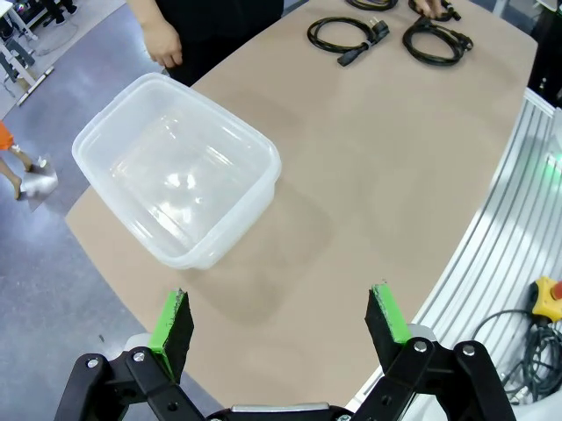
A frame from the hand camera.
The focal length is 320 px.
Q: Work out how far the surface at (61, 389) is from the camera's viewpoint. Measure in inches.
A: Maybe 47.9 inches.
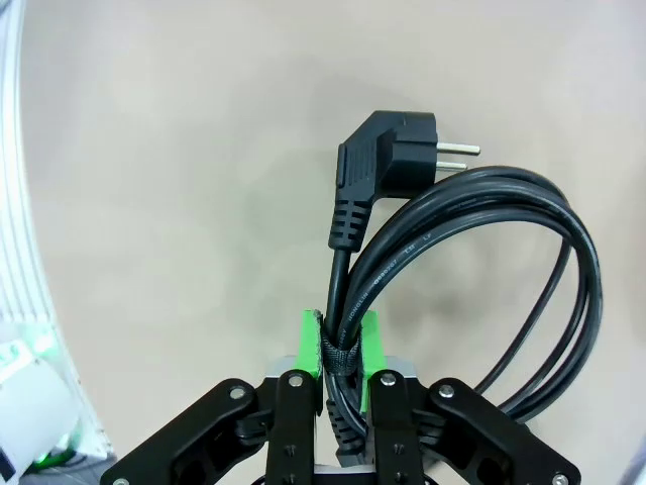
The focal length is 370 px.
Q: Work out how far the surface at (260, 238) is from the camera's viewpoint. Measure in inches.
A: Maybe 8.6 inches.
